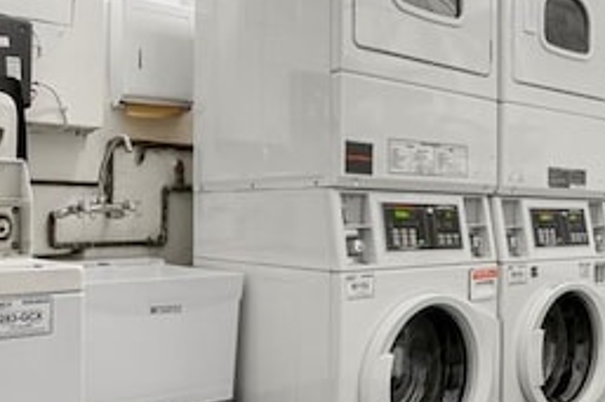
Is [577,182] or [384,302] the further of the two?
[577,182]

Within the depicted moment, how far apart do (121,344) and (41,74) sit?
37.4 inches

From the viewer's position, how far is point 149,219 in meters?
2.66

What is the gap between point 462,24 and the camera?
2241 mm

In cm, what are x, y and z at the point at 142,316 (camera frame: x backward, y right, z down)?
(-193, -47, 34)

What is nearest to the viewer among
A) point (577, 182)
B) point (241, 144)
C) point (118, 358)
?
point (118, 358)

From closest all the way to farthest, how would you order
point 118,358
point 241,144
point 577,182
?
point 118,358 < point 241,144 < point 577,182

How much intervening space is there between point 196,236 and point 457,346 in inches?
39.7

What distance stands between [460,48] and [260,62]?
65 centimetres

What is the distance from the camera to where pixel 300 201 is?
6.62 feet

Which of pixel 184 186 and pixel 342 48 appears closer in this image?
pixel 342 48

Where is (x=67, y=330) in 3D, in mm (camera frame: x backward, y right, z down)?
(-1215, -433, 238)

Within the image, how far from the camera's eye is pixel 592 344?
8.89 ft

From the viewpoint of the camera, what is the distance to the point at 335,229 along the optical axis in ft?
6.26

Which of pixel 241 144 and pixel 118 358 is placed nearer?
pixel 118 358

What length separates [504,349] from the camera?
2.36 m

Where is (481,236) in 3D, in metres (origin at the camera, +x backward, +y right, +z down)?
(-2.33, 0.61, 0.12)

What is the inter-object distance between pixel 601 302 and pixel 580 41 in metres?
1.03

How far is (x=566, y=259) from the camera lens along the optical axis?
8.38ft

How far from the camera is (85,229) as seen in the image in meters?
2.48

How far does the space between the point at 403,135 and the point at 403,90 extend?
0.44 ft

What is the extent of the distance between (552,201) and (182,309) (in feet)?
4.89

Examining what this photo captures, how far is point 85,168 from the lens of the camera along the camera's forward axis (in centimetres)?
248
